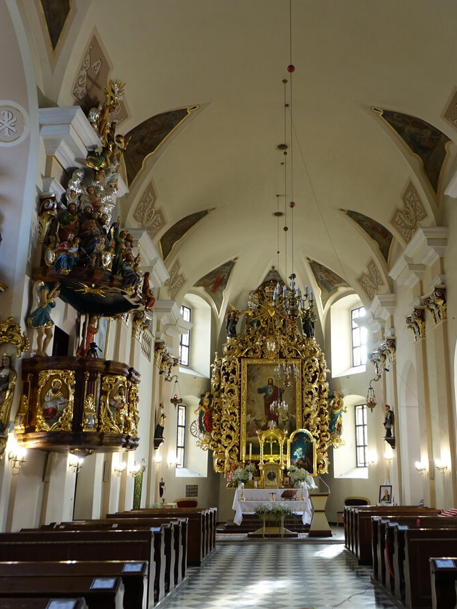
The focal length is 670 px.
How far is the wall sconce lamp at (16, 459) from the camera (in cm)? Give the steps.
Opposite edges: (18, 448), (18, 472)
True size ≈ 26.8 cm
Size in the image = 472 - 448 = 24 px
Depth = focal length · true size / size in the image = 670 · 26.8 / 24 = 748.2 cm
